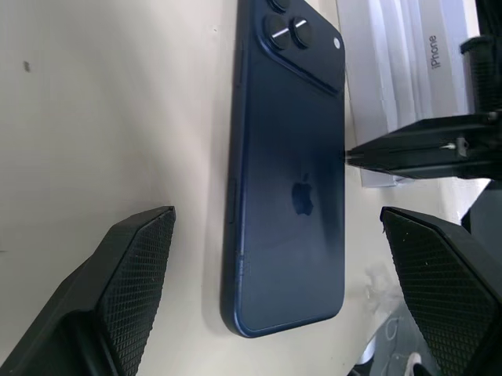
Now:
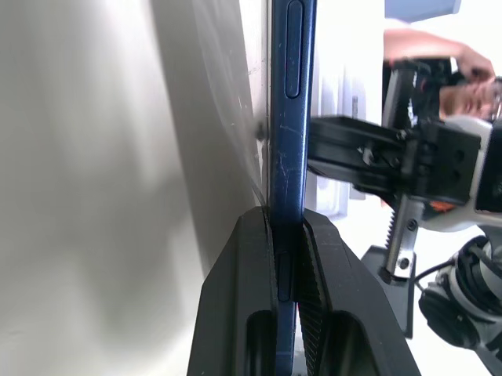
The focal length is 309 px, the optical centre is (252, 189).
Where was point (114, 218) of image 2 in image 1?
[224, 212]
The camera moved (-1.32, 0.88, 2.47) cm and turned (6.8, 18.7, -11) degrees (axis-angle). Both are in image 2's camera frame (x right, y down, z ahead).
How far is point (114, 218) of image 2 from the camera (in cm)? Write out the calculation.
Match in image 1: (224, 212)
Lens distortion: small
With the camera's turn undone = (224, 212) rotated by (-6.8, -18.7, 11) degrees = (106, 236)
Parallax in y = 236 - 218 = 18 px
Pixels from centre = 236 - 189 = 47 px
Depth = (focal length * move down - pixels from centre * move ahead) / parallax = (309 * 0.88 - 47 * 2.47) / 18 = (271.92 - 116.09) / 18 = 155.83 / 18 = 8.7 cm
